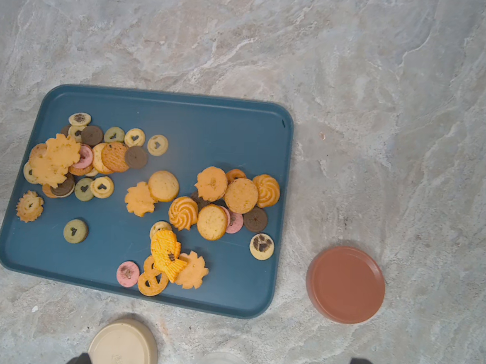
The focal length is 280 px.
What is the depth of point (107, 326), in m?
0.339
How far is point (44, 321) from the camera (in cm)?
37.0
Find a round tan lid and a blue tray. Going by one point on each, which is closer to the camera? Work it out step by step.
Round tan lid: at (124, 354), depth ≈ 33.3 cm
Blue tray: at (229, 133), depth ≈ 39.5 cm
Depths: 33.3 < 39.5
Closer to the camera: round tan lid
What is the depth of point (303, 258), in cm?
34.9
